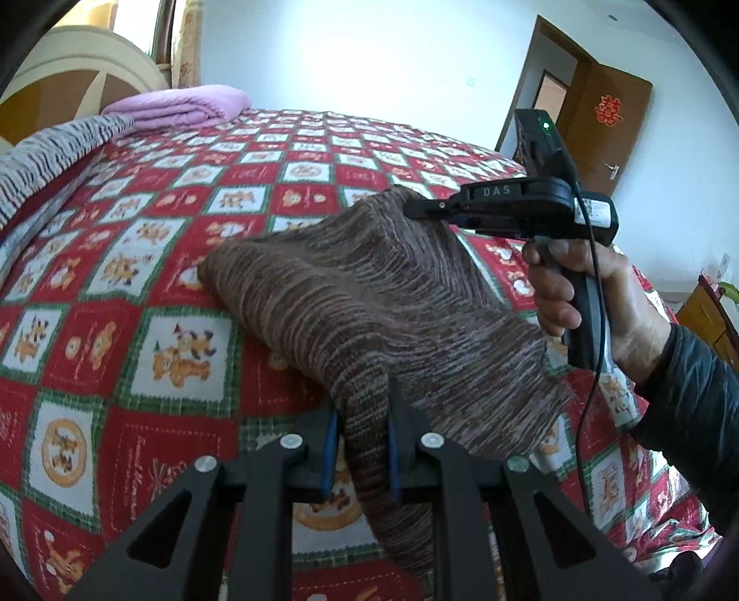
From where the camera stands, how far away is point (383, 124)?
998mm

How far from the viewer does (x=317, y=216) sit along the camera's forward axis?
0.336 metres

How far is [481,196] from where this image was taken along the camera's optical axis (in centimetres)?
17.3

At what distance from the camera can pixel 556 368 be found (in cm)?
23.5

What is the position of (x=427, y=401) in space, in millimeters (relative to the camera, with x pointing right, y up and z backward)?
(38, -50, -154)

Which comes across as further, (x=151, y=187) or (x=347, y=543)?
(x=151, y=187)

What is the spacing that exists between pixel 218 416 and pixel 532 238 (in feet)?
0.853

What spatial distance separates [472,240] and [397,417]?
36.5 centimetres

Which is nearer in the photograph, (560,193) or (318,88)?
(560,193)

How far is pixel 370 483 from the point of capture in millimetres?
94

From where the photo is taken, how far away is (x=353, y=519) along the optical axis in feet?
0.419

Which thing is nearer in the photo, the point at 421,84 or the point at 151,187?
the point at 151,187

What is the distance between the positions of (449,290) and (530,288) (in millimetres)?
193

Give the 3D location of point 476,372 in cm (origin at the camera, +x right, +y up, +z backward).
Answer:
(7.8, -3.9, -17.5)

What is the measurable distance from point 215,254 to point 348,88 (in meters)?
2.069

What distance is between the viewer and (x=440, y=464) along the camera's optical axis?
6.7 centimetres

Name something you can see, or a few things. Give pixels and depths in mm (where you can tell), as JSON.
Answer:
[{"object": "brown door", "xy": [614, 124]}, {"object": "bed", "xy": [138, 277], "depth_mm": 205}]

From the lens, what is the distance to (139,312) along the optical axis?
0.595 ft
